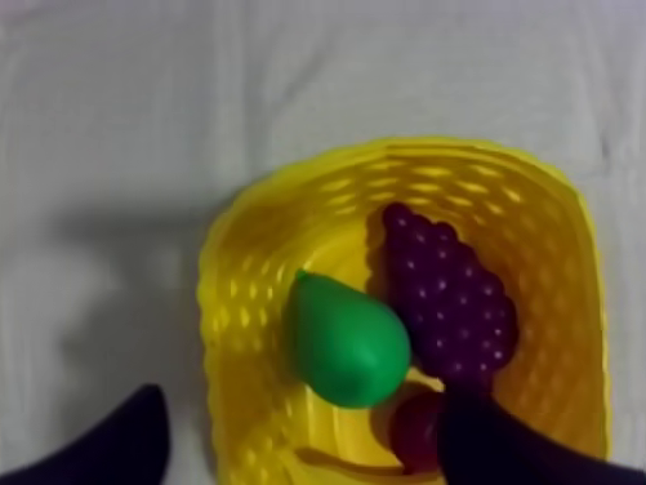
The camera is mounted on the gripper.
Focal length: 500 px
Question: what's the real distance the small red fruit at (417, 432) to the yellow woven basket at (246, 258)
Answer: approx. 0.153 m

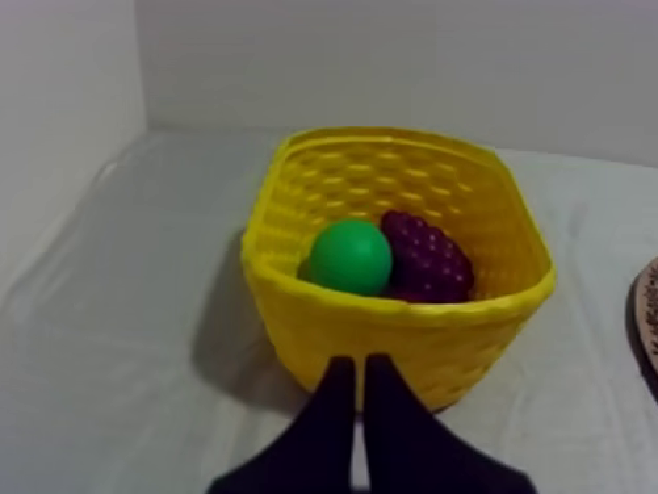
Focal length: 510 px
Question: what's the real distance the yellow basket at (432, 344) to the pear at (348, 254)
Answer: approx. 0.119 m

